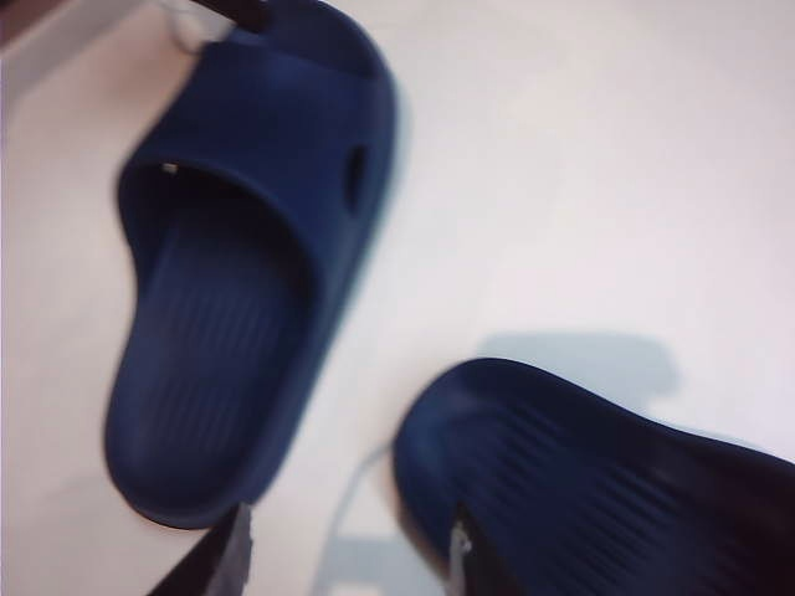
- the slipper at (257,232) sideways distance from gripper: 8 centimeters left
- TCP to the slipper at (257,232) along tool axis: 22 centimeters
